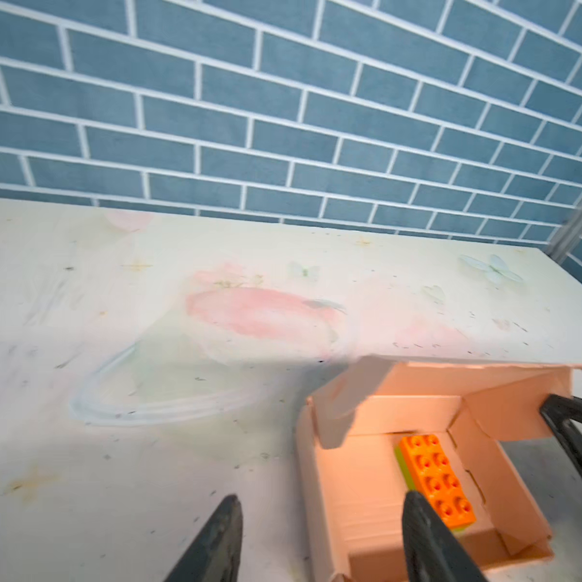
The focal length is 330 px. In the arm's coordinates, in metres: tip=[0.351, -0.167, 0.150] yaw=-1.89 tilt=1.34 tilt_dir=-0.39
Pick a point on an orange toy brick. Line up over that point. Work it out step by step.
Orange toy brick: at (436, 479)
Spot straight below the gripper: below the picture
Gap right in the picture ~ 0.128 m
Gap up in the picture ~ 0.076 m
Picture right, in the arm's axes = (cos(yaw), sin(yaw)) = (cos(-1.89), sin(-1.89)) = (-0.314, -0.949)
Picture up, in the arm's axes = (-sin(yaw), cos(yaw)) = (0.949, -0.314)
Move = gap right * picture right + gap up * picture up = 0.128 * (-0.314, -0.949) + 0.076 * (0.949, -0.314) = (0.032, -0.145) m
Goal = tip + move = (0.351, -0.167) + (0.032, -0.145) = (0.383, -0.312) m
Length of the move = sqrt(0.032**2 + (-0.145)**2) = 0.148 m
Already lined up (within 0.02 m)? 0.148 >= 0.02, so no
